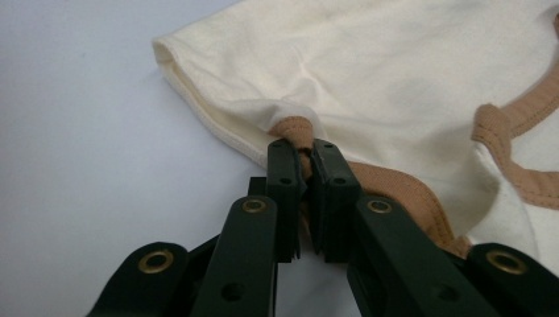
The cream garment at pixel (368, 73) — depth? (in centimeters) The camera is 14 cm from the cream garment at pixel (368, 73).
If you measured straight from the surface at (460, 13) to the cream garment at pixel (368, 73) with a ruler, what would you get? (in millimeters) Somewhere around 84 mm.
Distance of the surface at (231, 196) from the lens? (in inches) Around 4 in.
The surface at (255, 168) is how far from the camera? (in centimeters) It's 10 cm away.
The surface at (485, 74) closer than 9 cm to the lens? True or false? false
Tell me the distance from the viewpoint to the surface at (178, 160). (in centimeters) 12 cm, roughly.
